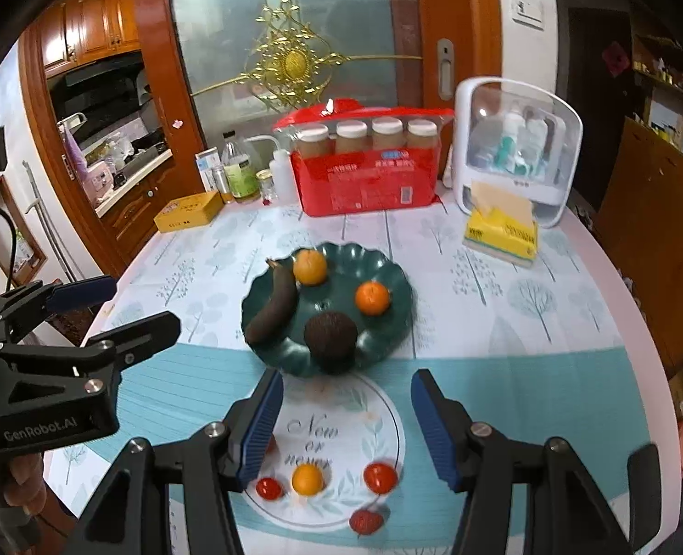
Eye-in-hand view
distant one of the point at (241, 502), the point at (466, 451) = point at (241, 502)
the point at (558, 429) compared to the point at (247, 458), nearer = point at (247, 458)
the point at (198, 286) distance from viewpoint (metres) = 0.478
